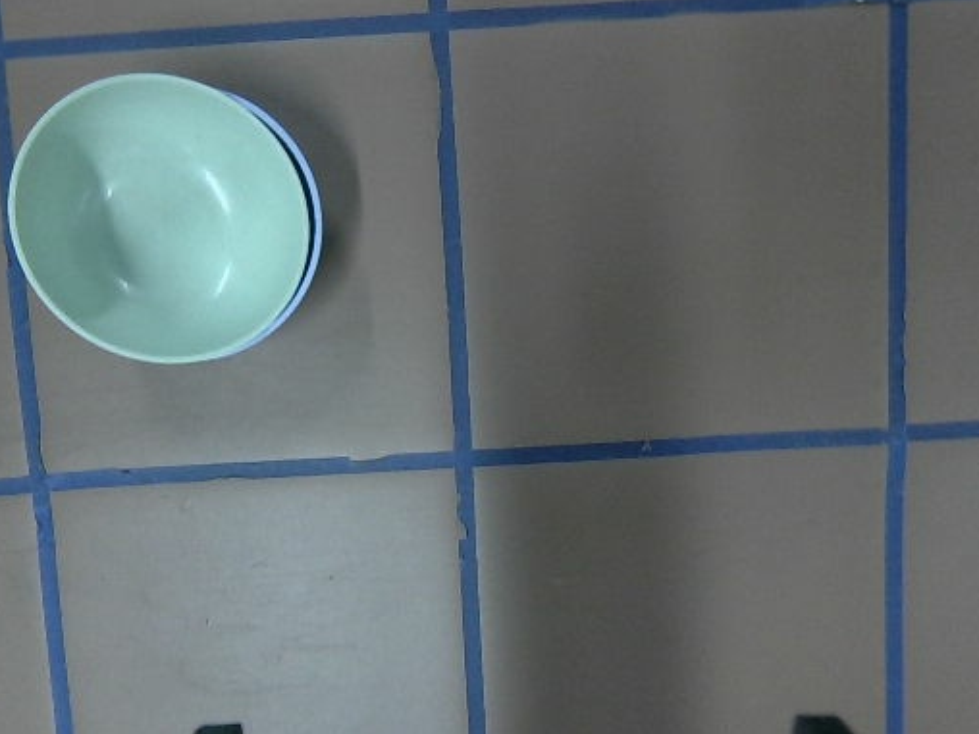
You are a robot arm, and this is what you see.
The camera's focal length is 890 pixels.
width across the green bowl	5.5 in
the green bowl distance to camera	18.9 in
